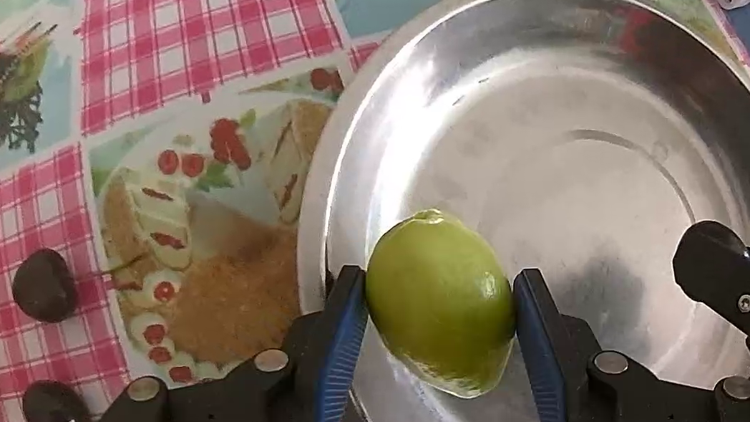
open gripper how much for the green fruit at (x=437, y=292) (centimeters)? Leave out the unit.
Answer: 3.5
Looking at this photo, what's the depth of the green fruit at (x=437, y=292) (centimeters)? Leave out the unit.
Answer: 10.1
